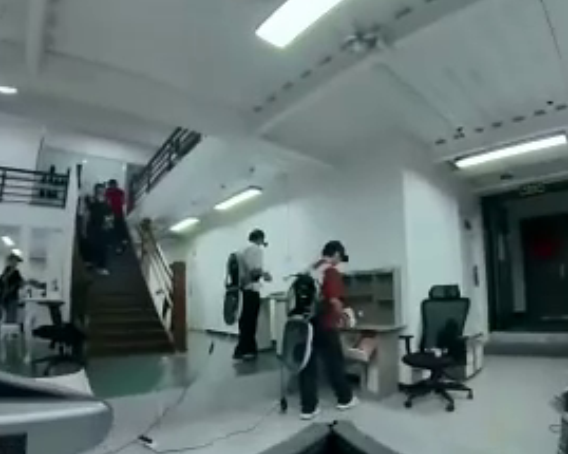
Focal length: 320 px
> I'm trying to tell which is farther from the camera, pixel (398,341) or pixel (552,414).
pixel (398,341)
> From where this photo was taken, how far away is the hall located at (322,324) (metres)? It may not be in the frame, in which case answer "N/A".
2.59 metres
